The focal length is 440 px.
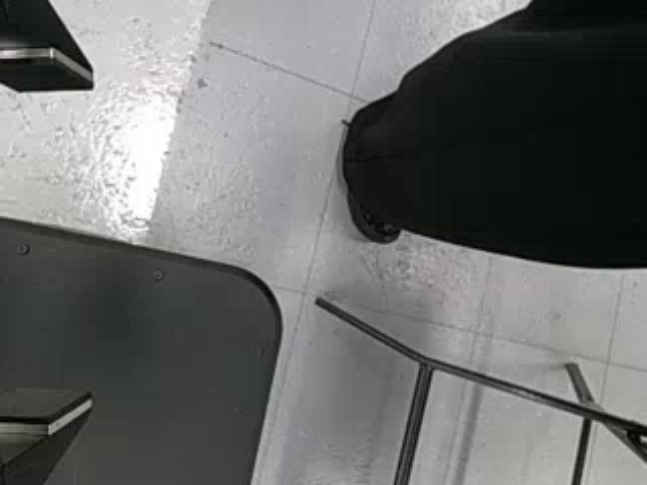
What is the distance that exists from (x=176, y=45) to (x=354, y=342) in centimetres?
59.0

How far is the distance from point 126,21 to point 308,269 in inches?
19.60

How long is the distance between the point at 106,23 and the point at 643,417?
4.423 feet

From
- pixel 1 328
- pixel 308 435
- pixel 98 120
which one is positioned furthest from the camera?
pixel 308 435

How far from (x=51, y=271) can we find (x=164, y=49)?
0.46 metres

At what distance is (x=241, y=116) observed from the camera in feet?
2.39

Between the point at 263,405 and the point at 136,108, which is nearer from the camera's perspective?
the point at 263,405

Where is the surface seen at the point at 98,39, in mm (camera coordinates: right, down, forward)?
(-350, -316, 654)

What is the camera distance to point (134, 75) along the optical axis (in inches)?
26.46

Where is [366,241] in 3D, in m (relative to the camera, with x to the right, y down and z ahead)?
(0.078, -0.002, 0.804)

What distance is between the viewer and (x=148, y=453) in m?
0.40

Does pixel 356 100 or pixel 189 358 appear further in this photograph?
pixel 356 100

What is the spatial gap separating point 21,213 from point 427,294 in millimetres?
696

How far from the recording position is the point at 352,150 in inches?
28.56

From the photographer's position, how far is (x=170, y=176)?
2.264 feet

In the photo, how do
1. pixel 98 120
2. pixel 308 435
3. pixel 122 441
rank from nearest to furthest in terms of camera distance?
pixel 122 441 < pixel 98 120 < pixel 308 435

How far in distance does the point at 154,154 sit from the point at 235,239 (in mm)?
187

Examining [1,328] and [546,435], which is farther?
[546,435]

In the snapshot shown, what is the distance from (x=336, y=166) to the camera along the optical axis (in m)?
0.78

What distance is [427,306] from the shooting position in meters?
0.84

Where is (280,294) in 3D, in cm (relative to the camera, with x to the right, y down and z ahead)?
(-7.5, 8.8, 74.9)

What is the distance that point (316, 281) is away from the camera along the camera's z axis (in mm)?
771

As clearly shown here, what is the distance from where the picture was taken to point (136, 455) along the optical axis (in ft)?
1.30
